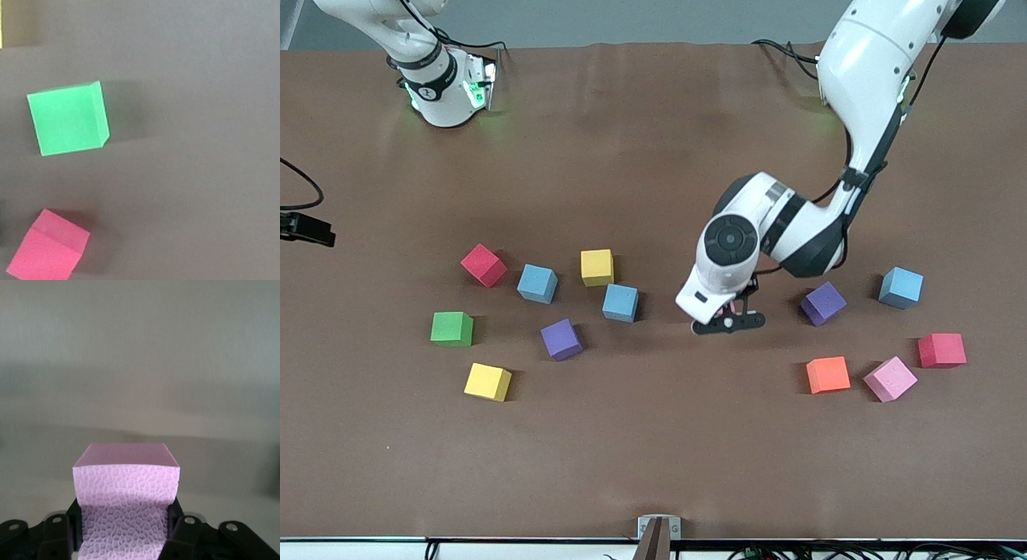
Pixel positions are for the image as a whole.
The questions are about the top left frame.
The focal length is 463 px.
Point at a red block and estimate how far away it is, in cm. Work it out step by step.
Pixel: (47, 253)
Edges: (23, 238), (75, 267)
Apparent size = √((75 − 23)² + (267 − 238)²) = 60 px
Actual size ≈ 6.1 cm
Depth = focal length × actual size / apparent size = 463 × 6.1 / 60 = 47.1 cm
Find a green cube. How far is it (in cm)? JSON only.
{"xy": [68, 117], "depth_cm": 43.8}
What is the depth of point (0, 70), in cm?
48.1
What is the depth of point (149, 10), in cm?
46.3
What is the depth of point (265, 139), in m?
0.504
